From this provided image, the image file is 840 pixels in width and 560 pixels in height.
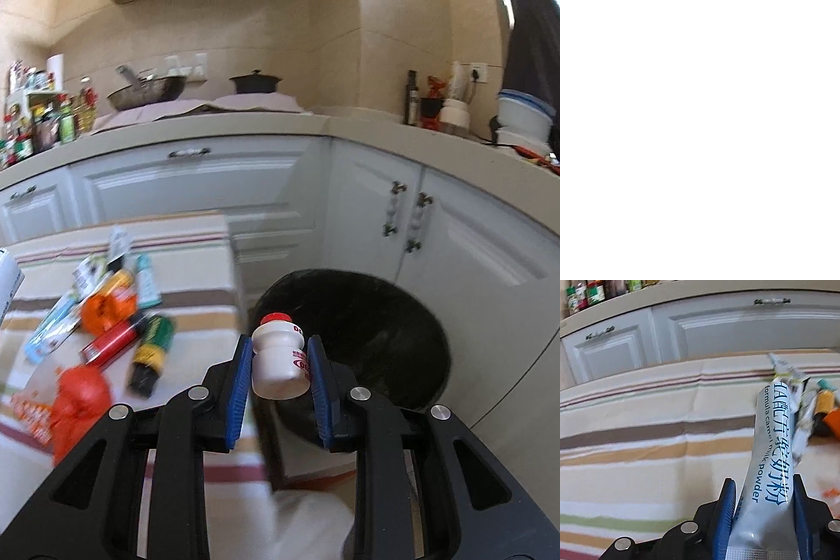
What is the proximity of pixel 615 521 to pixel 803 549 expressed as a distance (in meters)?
0.170

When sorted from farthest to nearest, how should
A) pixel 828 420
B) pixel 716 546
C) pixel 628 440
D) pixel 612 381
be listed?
pixel 612 381, pixel 628 440, pixel 828 420, pixel 716 546

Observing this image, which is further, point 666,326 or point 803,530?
point 666,326

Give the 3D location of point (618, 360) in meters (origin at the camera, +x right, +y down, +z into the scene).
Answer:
(-0.299, -0.208, 0.752)

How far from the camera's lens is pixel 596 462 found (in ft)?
0.832

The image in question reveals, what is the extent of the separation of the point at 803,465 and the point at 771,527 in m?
0.119

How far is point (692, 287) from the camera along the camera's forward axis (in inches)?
23.73

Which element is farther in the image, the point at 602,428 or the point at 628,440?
the point at 602,428

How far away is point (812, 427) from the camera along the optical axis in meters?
0.213

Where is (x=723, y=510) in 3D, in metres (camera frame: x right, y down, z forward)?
(0.009, 0.039, 0.090)

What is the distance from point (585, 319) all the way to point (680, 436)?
0.670 meters

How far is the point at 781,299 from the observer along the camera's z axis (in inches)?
23.77

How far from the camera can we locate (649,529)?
0.169 m

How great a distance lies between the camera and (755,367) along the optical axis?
0.384 m

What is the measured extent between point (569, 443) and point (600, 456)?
0.285 ft

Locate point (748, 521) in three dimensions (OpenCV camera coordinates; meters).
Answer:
(0.020, 0.045, 0.092)

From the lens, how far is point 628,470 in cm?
23.3

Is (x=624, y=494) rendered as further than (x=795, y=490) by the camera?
Yes

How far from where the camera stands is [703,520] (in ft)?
0.289

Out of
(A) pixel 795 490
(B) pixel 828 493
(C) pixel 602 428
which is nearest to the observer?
(A) pixel 795 490

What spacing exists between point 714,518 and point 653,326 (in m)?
0.714

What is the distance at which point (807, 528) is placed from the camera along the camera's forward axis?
0.230 ft

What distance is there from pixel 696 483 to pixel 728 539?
0.109 metres
